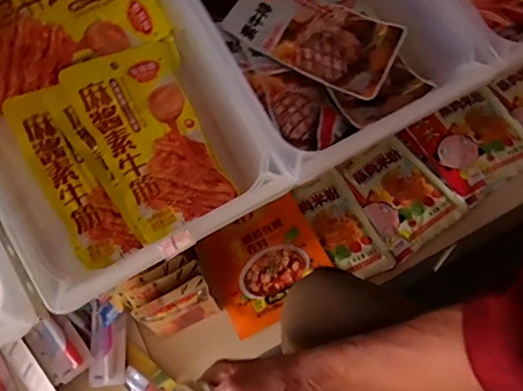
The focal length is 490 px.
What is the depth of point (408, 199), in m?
0.66
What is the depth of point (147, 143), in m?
0.43
